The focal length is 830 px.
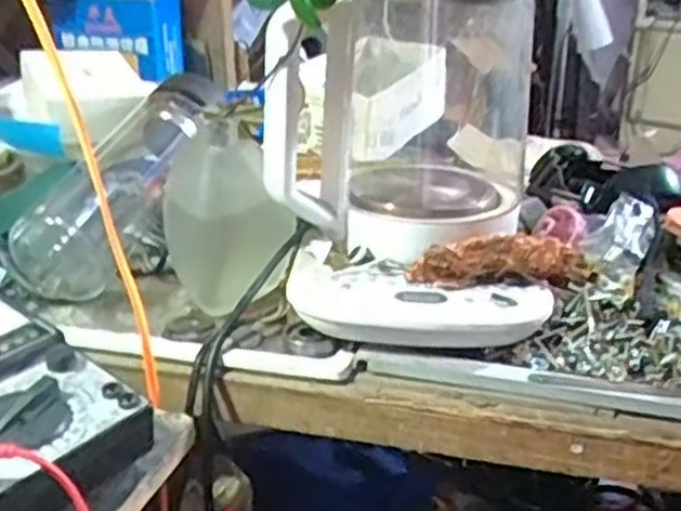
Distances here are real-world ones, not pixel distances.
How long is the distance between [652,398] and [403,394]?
0.463 ft

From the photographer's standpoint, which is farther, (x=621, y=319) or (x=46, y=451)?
(x=621, y=319)

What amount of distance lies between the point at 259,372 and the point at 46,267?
0.175 meters

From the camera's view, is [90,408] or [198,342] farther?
[198,342]

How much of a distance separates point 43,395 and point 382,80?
0.534 m

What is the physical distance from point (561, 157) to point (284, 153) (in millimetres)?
238

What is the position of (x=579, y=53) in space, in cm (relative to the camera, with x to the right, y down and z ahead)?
(63.0, -53.2, 215.8)

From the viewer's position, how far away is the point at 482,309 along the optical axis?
19.56 inches

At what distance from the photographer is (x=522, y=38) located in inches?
21.11

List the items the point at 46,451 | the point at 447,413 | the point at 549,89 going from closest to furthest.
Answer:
1. the point at 46,451
2. the point at 447,413
3. the point at 549,89

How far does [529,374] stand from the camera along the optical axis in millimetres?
482

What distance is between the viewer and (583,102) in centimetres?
250.8

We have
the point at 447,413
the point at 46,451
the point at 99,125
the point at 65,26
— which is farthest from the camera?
the point at 65,26

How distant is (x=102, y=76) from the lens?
2.359ft

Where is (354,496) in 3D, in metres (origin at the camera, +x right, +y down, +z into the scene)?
(0.014, 0.233, 0.802)

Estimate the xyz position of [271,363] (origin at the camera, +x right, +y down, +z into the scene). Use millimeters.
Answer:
(-42, 66, 508)

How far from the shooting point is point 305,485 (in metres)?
0.795

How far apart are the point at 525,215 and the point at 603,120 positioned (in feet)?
7.517

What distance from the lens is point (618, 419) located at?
0.456 m

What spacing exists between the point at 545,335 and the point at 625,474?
9.5 centimetres

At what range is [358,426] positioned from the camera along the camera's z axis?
1.622 ft

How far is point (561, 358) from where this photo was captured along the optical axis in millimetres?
491

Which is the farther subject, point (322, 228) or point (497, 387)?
point (322, 228)
